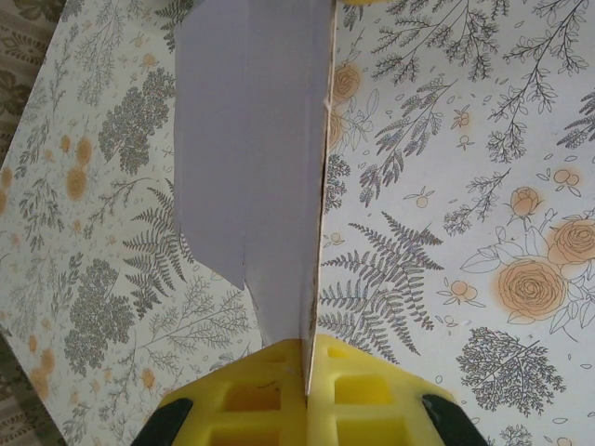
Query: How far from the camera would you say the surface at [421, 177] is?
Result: 268mm
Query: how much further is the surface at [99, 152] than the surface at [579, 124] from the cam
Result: 200mm
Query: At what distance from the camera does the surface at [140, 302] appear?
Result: 399mm
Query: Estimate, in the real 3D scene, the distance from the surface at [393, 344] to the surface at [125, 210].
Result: 318mm
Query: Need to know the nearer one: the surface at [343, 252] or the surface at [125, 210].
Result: the surface at [343, 252]
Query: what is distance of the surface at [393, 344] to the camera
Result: 279mm
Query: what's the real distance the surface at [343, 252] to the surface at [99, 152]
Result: 322mm
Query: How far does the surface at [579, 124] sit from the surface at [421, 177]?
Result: 100mm
